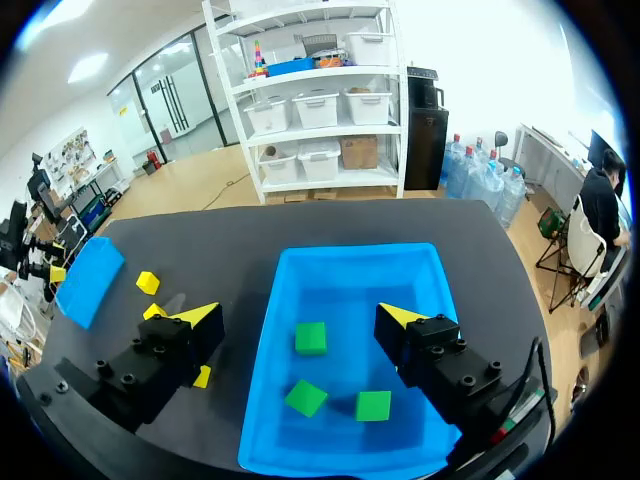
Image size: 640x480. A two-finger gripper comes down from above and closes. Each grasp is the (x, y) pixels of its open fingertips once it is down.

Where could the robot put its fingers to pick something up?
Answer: [[145, 303], [159, 269]]

